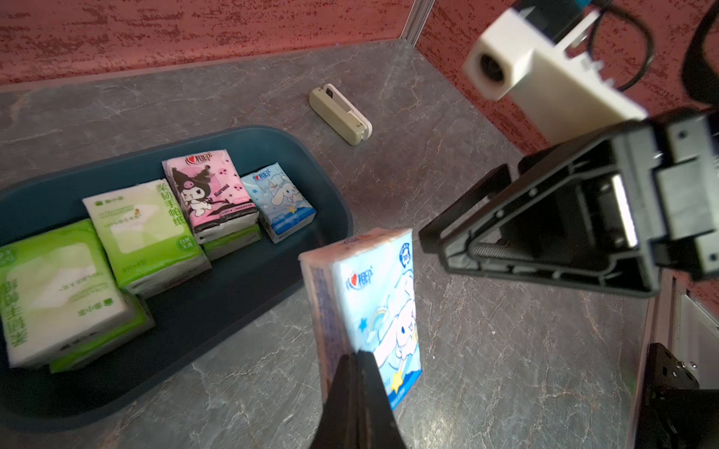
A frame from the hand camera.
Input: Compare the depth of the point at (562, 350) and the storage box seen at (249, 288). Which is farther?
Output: the point at (562, 350)
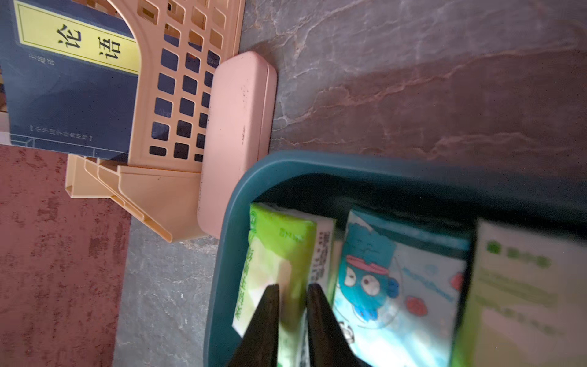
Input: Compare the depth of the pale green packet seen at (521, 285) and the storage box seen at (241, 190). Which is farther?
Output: the storage box
